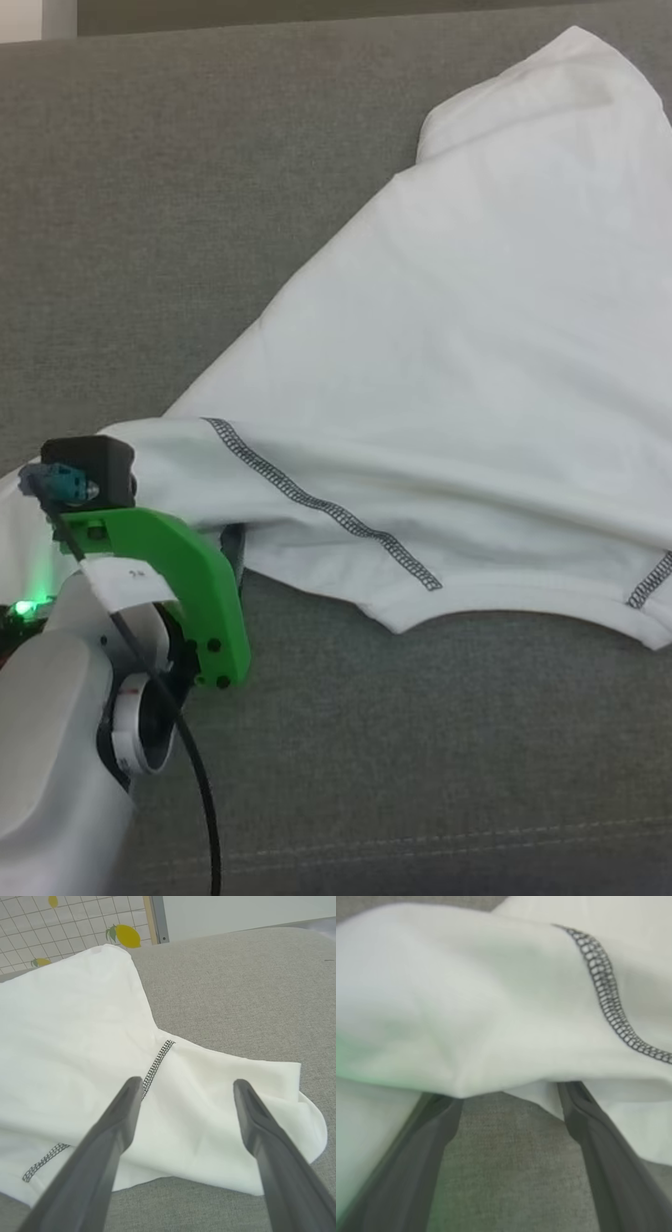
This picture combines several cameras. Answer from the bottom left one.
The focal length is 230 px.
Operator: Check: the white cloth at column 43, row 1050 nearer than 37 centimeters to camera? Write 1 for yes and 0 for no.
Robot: 1
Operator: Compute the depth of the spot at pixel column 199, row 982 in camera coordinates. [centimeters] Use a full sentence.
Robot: Looking through the camera, the spot at pixel column 199, row 982 is about 30.0 centimeters away.
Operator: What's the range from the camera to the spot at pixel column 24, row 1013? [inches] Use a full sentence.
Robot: The spot at pixel column 24, row 1013 is at a depth of 10.4 inches.
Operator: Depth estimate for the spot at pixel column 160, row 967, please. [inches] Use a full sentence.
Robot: Looking through the camera, the spot at pixel column 160, row 967 is about 13.3 inches away.
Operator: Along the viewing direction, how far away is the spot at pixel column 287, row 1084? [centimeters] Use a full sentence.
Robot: Seen from the camera, the spot at pixel column 287, row 1084 lies at a depth of 17.9 centimeters.
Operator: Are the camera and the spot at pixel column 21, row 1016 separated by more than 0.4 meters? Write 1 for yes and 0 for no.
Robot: 0
